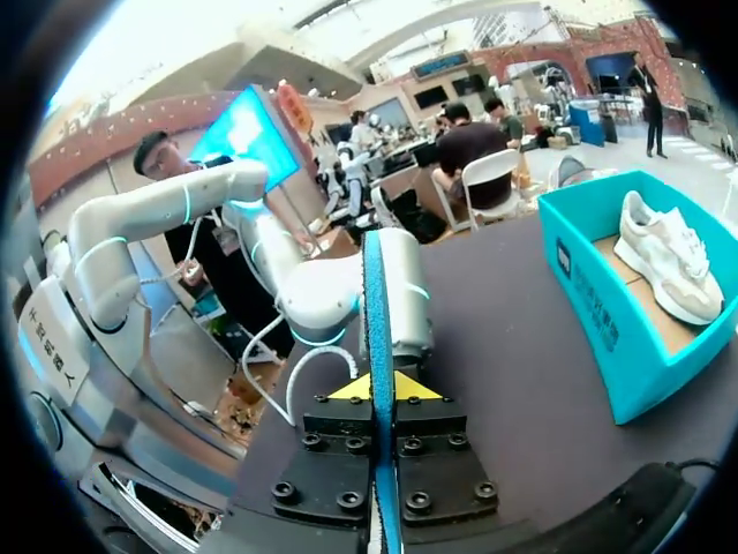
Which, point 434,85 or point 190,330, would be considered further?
point 434,85

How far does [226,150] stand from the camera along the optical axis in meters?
1.10

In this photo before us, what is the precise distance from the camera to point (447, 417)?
0.242ft

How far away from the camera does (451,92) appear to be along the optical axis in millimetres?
4655

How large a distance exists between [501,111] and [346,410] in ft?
9.80

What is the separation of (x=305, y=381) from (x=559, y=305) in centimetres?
52.7

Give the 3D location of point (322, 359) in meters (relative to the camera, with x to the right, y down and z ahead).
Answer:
(-0.145, 0.173, 0.521)

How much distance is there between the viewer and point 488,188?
4.629ft

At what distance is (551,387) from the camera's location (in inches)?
9.65

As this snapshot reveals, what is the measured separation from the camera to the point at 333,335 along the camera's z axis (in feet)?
1.16

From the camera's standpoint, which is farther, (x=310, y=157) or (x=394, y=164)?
(x=310, y=157)

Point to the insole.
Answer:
[376, 336]

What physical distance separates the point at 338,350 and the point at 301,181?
13.876 feet

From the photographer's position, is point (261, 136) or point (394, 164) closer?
point (261, 136)

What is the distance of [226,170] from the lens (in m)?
0.40

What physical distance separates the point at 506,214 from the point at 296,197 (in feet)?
10.94

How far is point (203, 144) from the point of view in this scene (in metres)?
1.07

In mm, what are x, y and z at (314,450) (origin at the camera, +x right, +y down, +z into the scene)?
(-24, 55, 64)
